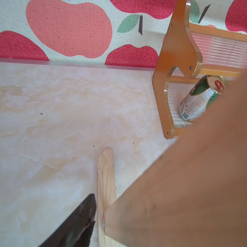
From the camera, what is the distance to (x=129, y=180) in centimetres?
26.4

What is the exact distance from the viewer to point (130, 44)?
40.0 cm

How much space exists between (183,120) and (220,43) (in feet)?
0.576

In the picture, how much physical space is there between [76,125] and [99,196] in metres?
0.143

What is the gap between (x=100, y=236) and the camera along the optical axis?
0.716 ft

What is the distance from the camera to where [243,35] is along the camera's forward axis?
11.08 inches

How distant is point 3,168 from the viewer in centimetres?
26.4

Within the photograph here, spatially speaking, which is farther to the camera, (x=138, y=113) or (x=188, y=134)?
(x=138, y=113)

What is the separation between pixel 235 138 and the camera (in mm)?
36

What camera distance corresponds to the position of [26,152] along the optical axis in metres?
0.279

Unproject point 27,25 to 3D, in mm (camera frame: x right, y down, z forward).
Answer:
(-218, -213, 359)

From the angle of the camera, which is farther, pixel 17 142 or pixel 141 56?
pixel 141 56

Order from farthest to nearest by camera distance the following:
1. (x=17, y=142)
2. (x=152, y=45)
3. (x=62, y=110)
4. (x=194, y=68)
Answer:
(x=152, y=45)
(x=62, y=110)
(x=17, y=142)
(x=194, y=68)

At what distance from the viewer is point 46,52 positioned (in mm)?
410

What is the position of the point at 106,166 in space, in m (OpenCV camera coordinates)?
(-0.030, 0.076, 0.268)

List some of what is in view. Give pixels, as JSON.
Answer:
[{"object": "blurred post", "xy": [229, 171]}]

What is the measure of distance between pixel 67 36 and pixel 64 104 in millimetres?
173

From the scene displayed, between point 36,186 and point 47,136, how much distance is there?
0.274 feet
